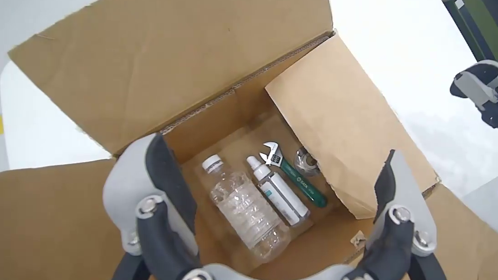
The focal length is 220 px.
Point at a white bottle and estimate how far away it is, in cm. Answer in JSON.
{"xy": [270, 183], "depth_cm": 35.1}
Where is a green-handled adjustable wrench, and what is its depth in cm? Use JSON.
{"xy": [274, 158], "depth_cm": 37.3}
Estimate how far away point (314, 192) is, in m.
0.360
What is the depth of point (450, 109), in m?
0.464
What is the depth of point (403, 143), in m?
0.264
